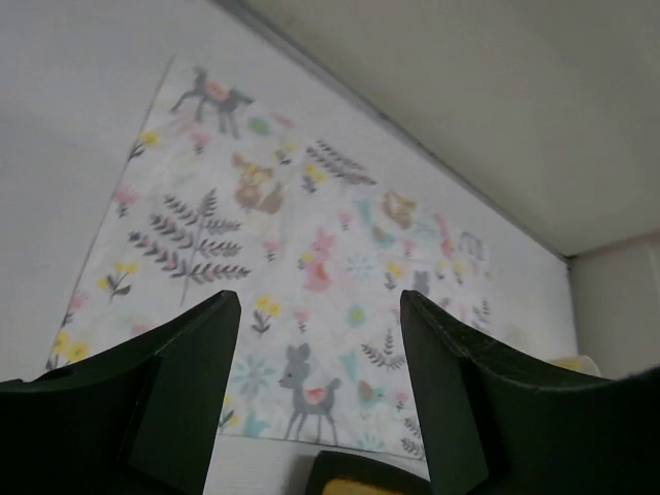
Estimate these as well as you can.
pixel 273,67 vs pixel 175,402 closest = Pixel 175,402.
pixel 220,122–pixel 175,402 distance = 38.2 centimetres.
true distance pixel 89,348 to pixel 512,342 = 60.7 centimetres.
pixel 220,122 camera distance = 42.3 centimetres.
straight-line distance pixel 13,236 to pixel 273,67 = 34.0 centimetres.
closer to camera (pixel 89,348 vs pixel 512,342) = Pixel 89,348.
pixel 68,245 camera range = 30.8 centimetres.
